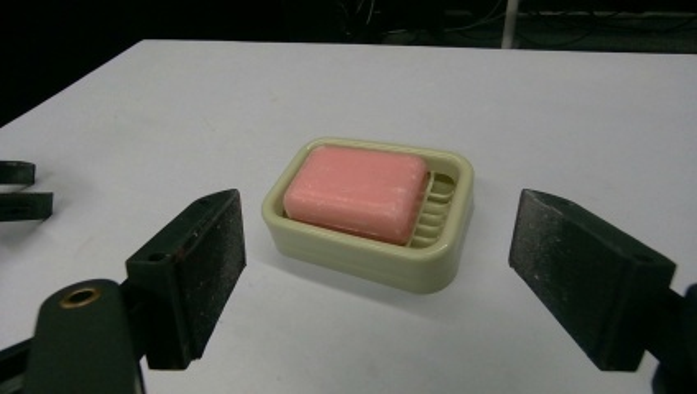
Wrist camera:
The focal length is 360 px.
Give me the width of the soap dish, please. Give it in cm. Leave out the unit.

12

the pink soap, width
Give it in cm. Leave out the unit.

8

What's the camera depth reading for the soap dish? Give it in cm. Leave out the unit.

19

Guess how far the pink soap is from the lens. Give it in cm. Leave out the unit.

20

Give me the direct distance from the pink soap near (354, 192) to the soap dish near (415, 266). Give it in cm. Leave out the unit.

5

